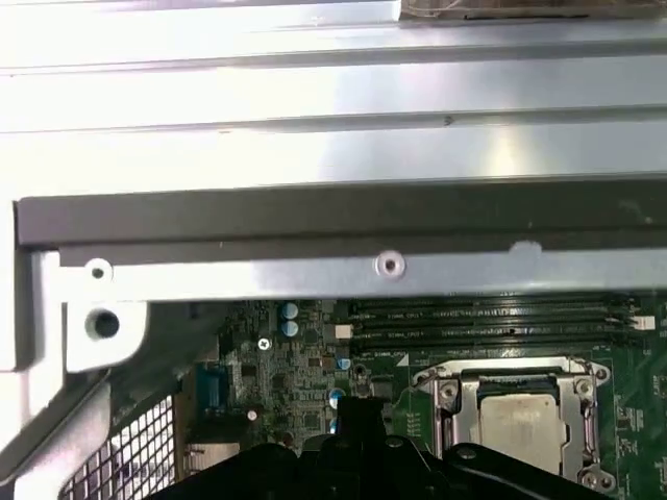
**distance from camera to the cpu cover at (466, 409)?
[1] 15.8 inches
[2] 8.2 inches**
[2]

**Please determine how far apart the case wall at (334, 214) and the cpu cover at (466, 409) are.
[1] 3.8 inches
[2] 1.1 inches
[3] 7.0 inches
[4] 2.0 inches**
[3]

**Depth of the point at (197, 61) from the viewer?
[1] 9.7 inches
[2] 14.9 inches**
[1]

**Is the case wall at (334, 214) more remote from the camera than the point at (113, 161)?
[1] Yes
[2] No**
[2]

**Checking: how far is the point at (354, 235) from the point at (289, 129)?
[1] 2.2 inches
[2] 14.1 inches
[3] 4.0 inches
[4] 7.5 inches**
[4]

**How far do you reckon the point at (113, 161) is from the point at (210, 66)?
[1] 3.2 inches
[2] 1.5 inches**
[1]

